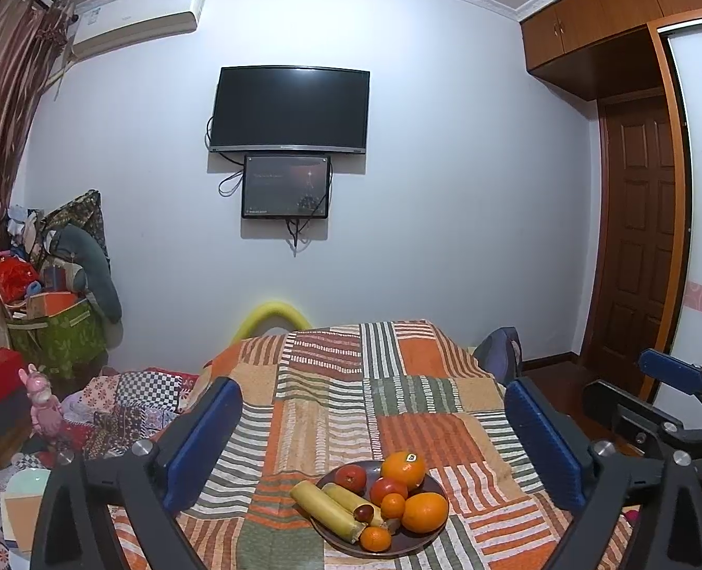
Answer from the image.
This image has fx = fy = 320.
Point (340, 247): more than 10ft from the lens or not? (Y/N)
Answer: N
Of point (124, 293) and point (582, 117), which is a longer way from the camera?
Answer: point (582, 117)
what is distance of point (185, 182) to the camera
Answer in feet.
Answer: 4.3ft
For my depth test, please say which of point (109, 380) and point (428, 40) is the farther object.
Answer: point (428, 40)
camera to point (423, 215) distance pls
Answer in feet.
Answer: 5.1ft
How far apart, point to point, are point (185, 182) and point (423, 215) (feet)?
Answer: 3.9ft
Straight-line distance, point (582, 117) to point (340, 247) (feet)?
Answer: 6.5ft
